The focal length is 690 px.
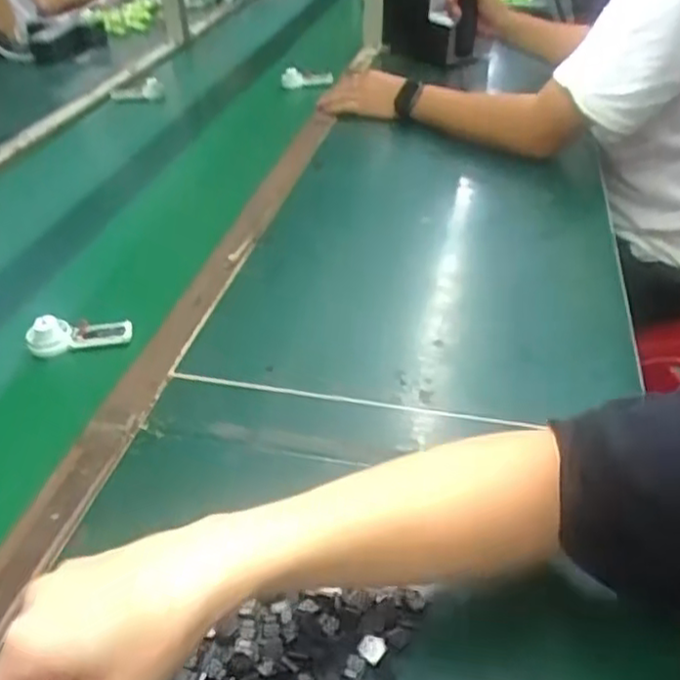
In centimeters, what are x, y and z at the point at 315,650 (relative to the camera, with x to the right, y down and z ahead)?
(-1.4, 17.6, 39.4)

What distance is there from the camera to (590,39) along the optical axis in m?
0.783

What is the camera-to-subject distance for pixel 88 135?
112.5 cm

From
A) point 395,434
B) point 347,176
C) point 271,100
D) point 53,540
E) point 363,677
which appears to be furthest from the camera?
point 271,100

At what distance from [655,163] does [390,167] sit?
37.6 centimetres

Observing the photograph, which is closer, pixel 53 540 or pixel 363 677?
pixel 363 677

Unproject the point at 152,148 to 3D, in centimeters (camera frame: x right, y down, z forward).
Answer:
(-32.4, -33.3, 120.3)

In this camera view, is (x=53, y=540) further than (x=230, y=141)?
No

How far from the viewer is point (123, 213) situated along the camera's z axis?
3.775 ft

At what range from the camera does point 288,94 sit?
3.808ft

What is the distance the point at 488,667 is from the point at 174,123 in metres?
1.117

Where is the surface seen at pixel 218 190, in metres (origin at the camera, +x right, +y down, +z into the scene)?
(-0.210, -0.258, 1.195)

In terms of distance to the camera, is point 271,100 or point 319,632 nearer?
point 319,632

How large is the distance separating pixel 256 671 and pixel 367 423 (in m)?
0.223

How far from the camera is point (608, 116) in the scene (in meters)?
0.881

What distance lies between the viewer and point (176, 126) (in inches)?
49.71

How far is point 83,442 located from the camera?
0.534 metres

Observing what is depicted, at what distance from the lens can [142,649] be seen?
0.301 metres

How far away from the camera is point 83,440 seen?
53.5cm

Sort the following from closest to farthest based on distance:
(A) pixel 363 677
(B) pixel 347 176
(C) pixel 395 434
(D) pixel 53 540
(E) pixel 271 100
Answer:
(A) pixel 363 677, (D) pixel 53 540, (C) pixel 395 434, (B) pixel 347 176, (E) pixel 271 100

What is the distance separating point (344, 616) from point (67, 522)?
0.683ft

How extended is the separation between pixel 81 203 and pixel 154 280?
167mm

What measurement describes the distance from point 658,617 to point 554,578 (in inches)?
2.36
